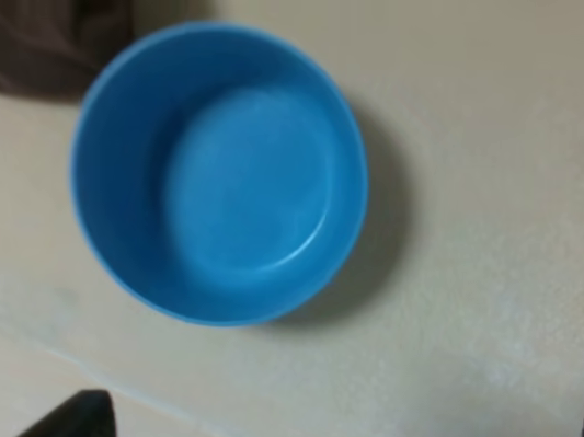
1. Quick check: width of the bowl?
4.5 inches
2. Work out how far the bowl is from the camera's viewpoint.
11.9 inches
